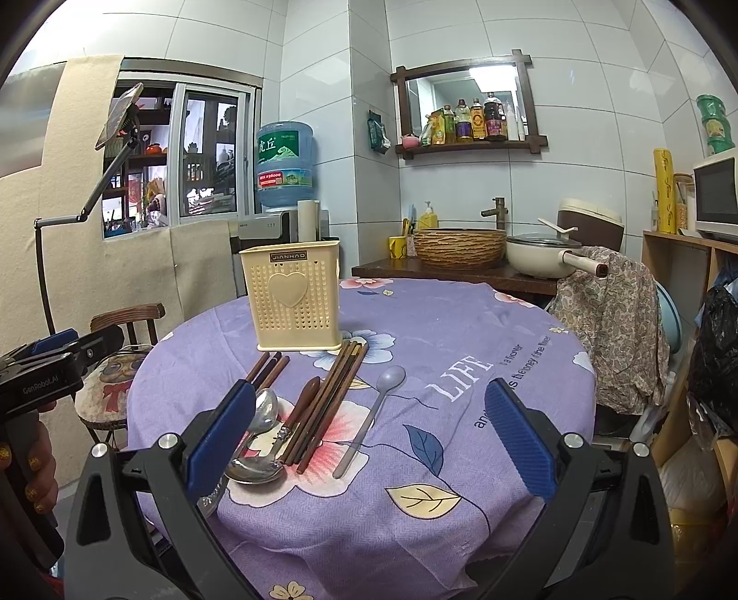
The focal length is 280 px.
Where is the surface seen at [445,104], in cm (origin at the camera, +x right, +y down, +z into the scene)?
(40.0, -100.9, 118.7)

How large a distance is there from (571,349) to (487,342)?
0.143m

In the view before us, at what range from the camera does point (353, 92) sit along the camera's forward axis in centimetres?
103.6

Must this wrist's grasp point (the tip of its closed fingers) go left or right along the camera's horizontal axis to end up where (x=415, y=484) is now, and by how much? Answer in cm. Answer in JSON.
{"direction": "right", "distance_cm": 3.3}

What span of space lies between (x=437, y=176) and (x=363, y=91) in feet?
1.893

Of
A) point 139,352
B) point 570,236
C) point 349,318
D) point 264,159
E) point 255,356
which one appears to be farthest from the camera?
point 264,159

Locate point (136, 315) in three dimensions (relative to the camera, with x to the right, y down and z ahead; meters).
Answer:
(-0.675, 0.050, 0.621)

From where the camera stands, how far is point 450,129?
45.34 inches

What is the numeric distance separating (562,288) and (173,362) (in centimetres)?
101.4

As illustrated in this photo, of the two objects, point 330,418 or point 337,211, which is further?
point 337,211

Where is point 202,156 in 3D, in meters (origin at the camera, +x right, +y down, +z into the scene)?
(-0.808, -0.689, 1.086)

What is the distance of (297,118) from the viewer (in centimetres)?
122.5

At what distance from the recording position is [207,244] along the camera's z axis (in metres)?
1.103

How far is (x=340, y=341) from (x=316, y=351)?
4.0 centimetres

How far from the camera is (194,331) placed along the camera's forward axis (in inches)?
19.52

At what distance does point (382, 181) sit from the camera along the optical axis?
131.5 cm

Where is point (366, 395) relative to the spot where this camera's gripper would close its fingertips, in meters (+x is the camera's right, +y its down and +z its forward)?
(-0.004, 0.071, 0.173)

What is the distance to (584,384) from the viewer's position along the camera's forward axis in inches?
10.28

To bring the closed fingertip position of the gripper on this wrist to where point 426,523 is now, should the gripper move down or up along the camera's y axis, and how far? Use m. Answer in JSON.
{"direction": "down", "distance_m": 0.112}

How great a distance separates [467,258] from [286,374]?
2.633 ft

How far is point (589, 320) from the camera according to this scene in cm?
66.9

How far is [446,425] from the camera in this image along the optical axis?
0.235 meters

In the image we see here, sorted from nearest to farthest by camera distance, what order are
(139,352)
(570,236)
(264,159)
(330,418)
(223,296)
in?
(330,418)
(139,352)
(570,236)
(264,159)
(223,296)

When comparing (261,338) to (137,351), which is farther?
(137,351)

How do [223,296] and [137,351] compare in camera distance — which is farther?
[223,296]

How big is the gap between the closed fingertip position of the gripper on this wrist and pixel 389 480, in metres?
0.110

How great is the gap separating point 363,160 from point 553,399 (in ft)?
3.921
